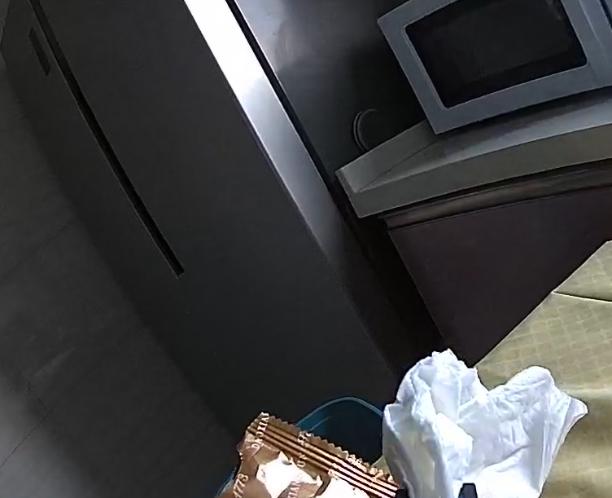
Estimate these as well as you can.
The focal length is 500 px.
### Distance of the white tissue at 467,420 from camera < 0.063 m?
nope

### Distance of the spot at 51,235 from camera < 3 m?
yep

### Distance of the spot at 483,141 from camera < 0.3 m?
nope

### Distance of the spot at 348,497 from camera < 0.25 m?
yep

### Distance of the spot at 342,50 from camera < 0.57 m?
nope

